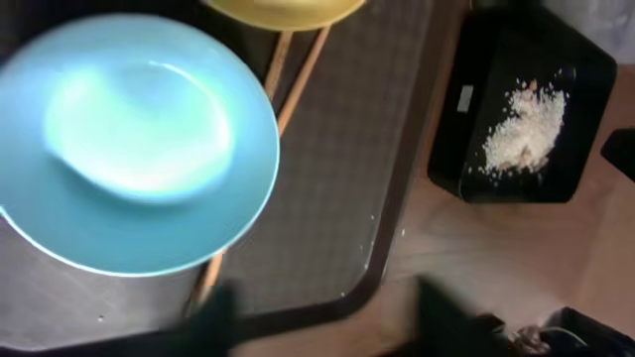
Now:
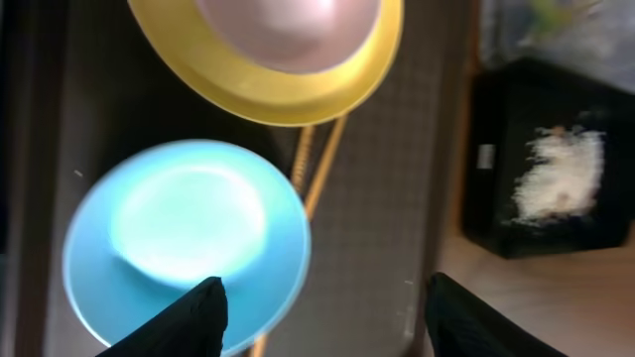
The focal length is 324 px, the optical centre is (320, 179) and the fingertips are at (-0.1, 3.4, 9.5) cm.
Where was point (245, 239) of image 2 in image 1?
[205, 155]
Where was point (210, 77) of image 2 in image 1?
out of view
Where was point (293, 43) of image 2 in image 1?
out of view
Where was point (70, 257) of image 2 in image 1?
out of view
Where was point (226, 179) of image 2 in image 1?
[189, 84]
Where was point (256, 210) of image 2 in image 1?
[221, 123]
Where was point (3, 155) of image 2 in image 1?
out of view
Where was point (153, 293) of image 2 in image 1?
[96, 201]
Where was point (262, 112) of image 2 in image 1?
[236, 5]
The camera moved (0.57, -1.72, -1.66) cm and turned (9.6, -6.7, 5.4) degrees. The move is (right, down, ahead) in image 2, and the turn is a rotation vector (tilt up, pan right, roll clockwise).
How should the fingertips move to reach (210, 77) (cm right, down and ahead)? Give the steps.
In image 1: out of view, so can't triangulate
Depth by eye ≈ 19.9 cm
Right of the camera = (x − centre x) × depth ÷ focal length = (210 − 320) × 19.9 ÷ 324 = -6.8 cm
Down from the camera = (y − centre y) × depth ÷ focal length = (77 − 179) × 19.9 ÷ 324 = -6.3 cm
From the fingertips = (right, down, depth) − fingertips = (-6.8, -6.3, 19.9) − (-0.1, 3.4, 9.5) = (-6.7, -9.7, 10.4) cm
If I closed now, would that point be between the fingertips? no
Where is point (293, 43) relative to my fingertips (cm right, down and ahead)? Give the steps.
In image 1: out of view, so can't triangulate
Depth by eye ≈ 21.9 cm
Right of the camera = (x − centre x) × depth ÷ focal length = (293 − 320) × 21.9 ÷ 324 = -1.8 cm
Down from the camera = (y − centre y) × depth ÷ focal length = (43 − 179) × 21.9 ÷ 324 = -9.2 cm
From the fingertips = (right, down, depth) − fingertips = (-1.8, -9.2, 21.9) − (-0.1, 3.4, 9.5) = (-1.7, -12.6, 12.4) cm
If I closed now, would that point be between the fingertips? no
